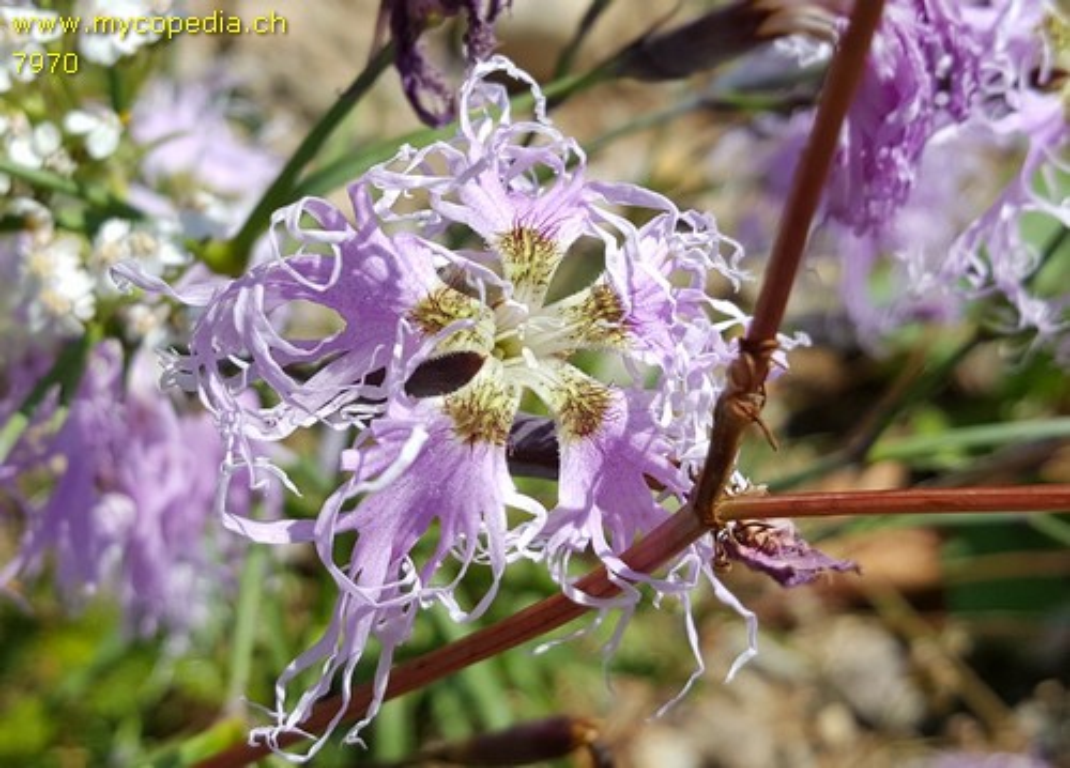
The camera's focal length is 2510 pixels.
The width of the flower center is 15 millimeters.
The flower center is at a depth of 177 millimeters.
